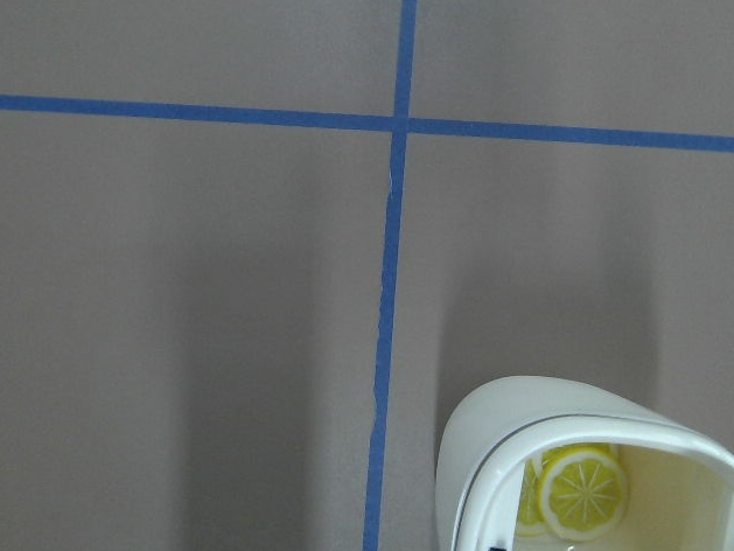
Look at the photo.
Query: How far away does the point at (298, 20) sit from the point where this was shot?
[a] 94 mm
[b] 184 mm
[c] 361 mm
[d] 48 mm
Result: [c] 361 mm
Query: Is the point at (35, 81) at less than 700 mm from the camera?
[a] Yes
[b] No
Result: [a] Yes
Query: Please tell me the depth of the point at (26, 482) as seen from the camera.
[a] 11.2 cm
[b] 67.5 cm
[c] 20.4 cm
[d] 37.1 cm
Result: [d] 37.1 cm
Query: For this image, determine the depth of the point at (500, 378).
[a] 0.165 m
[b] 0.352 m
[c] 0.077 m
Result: [b] 0.352 m
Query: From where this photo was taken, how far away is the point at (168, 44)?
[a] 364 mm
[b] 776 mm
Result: [a] 364 mm
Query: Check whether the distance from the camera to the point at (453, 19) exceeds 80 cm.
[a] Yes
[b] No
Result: [b] No
